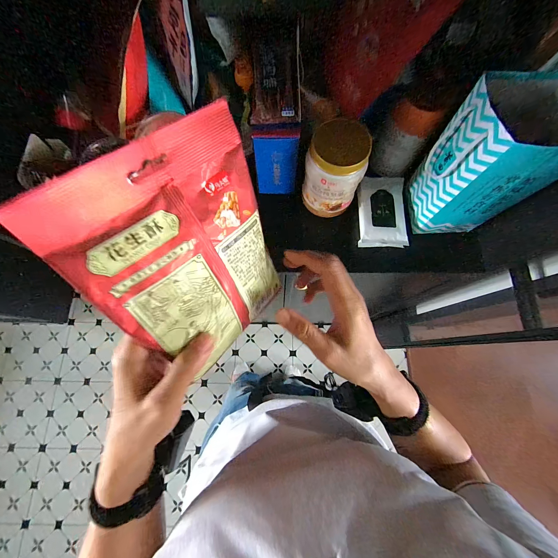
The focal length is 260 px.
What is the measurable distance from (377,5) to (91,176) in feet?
1.402

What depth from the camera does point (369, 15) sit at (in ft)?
1.164

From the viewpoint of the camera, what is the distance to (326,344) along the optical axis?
23.4 cm

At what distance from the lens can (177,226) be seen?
18.3 cm

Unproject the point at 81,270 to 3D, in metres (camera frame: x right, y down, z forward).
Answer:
(-0.116, -0.005, 0.155)

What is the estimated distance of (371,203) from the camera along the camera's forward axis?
514 mm

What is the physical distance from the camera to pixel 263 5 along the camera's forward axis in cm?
38.1

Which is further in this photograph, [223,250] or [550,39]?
[550,39]

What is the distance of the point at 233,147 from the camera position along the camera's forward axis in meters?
0.203

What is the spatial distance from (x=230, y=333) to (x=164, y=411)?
0.076m

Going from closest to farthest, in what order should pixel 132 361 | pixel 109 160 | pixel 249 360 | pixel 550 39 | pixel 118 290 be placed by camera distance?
1. pixel 109 160
2. pixel 118 290
3. pixel 132 361
4. pixel 550 39
5. pixel 249 360

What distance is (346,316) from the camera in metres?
0.238

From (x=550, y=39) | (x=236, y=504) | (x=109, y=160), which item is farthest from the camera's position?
(x=550, y=39)

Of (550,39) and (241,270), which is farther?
(550,39)

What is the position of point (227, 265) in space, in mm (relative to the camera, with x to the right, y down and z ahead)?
(-42, -11, 218)

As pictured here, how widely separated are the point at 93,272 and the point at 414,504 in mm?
286

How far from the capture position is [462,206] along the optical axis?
1.380 feet

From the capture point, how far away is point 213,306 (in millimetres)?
215

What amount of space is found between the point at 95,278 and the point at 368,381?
0.238 meters

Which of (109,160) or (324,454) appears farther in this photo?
(324,454)

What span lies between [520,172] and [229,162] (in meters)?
0.374

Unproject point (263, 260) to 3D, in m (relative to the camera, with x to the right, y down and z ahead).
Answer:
(-0.015, -0.018, 0.248)

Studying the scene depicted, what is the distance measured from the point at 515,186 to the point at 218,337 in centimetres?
43.8
